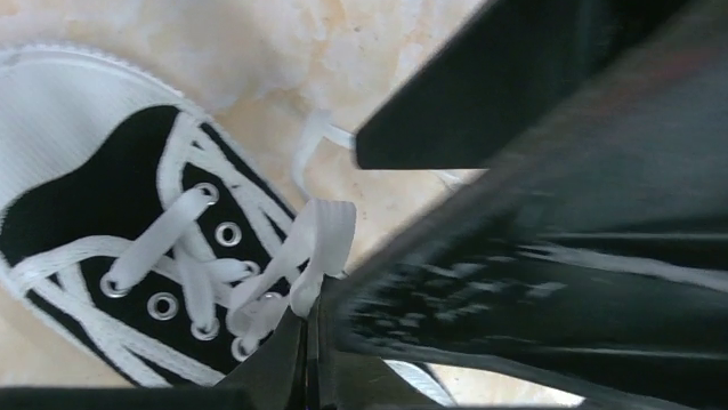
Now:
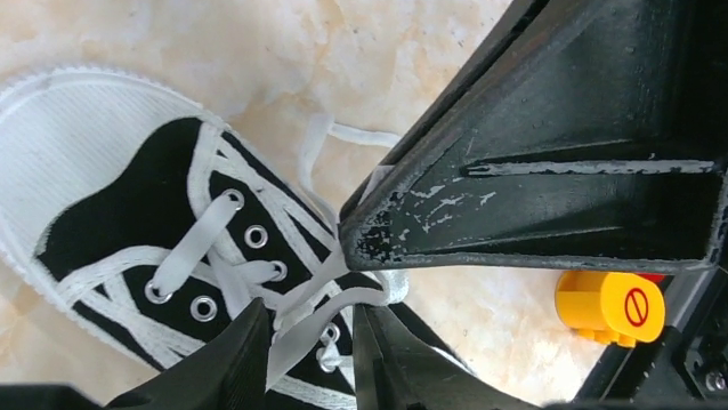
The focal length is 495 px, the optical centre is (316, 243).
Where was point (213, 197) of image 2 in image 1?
[184, 189]
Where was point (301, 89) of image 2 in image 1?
[295, 86]
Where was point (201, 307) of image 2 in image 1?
[160, 305]
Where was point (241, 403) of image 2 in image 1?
on the gripper
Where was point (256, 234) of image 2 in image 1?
[228, 232]
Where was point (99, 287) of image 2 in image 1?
[53, 276]
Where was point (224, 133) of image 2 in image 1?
[202, 124]
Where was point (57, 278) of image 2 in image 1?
[11, 263]
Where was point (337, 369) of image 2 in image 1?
hidden
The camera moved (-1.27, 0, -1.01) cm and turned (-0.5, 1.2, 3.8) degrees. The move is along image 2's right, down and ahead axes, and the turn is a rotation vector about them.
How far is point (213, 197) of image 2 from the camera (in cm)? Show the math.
In image 1: (184, 189)
Lens distortion: small
Corrected for the turn = (184, 189) rotated by (0.5, -1.2, -3.8) degrees = (169, 194)
Disparity in x = 169 − 213 = -44 px
Pixels from centre = 169 − 316 = -147 px
Depth = (focal length × move right − pixels from centre × move ahead) / disparity = (495 × (-1.27) − (-147) × (-1.01)) / (-44) = (-628.65 − 148.47) / (-44) = -777.12 / (-44) = 17.7 cm
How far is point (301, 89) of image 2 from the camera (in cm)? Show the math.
In image 1: (295, 86)
Lens distortion: small
Corrected for the turn = (295, 86) rotated by (0.5, -1.2, -3.8) degrees = (274, 83)
Disparity in x = 274 − 301 = -27 px
Pixels from centre = 274 − 316 = -42 px
Depth = (focal length × move right − pixels from centre × move ahead) / disparity = (495 × (-1.27) − (-42) × (-1.01)) / (-27) = (-628.65 − 42.42) / (-27) = -671.07 / (-27) = 24.9 cm
